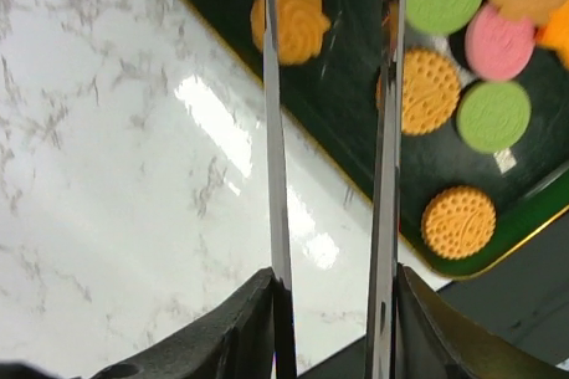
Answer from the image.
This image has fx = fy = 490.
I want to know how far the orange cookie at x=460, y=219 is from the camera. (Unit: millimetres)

Around 310 millimeters.

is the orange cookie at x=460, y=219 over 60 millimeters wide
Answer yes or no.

No.

